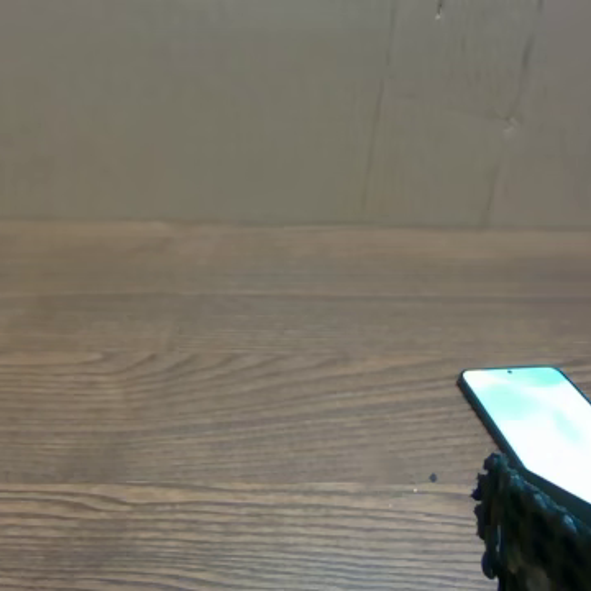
Tell me the sideways offset of the phone relative to the end effector.

7.8 inches right.

